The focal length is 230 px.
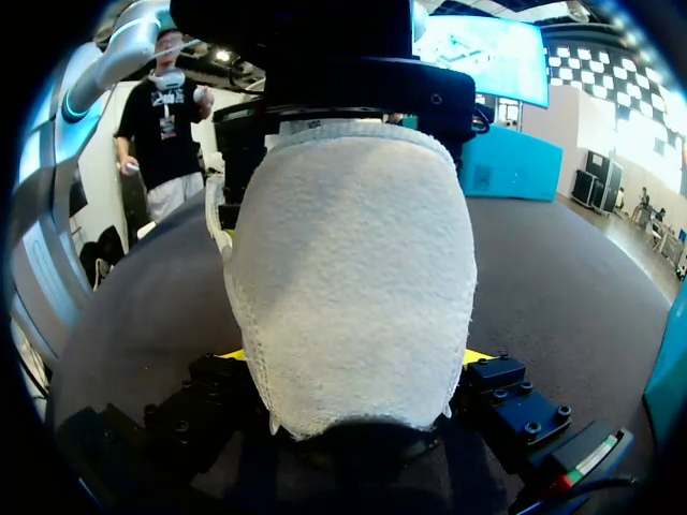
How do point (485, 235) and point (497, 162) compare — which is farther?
point (497, 162)

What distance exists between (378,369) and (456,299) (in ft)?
0.099

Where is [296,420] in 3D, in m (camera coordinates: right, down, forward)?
(-0.019, 0.048, 0.056)

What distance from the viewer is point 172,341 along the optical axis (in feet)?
0.419

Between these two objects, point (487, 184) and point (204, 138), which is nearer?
point (487, 184)

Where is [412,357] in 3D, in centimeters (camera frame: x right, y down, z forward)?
(1.5, 2.5, 5.6)

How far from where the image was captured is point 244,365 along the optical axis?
7.1 centimetres

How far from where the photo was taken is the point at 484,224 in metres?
0.271

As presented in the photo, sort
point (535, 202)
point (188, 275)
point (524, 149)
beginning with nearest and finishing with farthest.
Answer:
1. point (188, 275)
2. point (524, 149)
3. point (535, 202)

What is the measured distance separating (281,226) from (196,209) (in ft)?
1.568

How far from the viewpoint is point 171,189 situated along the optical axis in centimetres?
73.0

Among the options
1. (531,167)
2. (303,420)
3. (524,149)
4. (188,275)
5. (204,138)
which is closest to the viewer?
(303,420)

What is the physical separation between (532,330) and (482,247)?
119mm

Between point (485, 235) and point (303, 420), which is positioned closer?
point (303, 420)

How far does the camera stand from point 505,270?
18.9 centimetres

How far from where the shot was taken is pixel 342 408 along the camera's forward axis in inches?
2.10

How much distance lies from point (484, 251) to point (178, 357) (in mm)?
299

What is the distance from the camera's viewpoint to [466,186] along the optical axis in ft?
1.147

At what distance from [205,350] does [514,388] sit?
18.1 centimetres

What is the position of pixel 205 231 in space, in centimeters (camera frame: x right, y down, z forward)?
(-23.7, -5.0, 28.9)

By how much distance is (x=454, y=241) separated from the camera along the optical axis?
0.202 feet

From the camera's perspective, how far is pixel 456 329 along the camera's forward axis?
0.062 meters

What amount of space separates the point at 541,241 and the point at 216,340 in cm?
37.6
